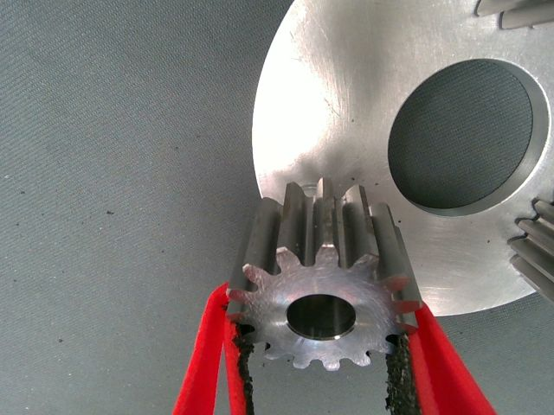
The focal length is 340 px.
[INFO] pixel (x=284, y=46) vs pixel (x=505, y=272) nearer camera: pixel (x=284, y=46)
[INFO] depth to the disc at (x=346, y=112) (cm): 10
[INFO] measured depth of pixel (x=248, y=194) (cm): 12
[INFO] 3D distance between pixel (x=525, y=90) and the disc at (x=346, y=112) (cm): 6
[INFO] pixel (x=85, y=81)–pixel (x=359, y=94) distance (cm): 8
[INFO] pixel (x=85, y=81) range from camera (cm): 10
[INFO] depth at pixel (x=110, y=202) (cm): 12
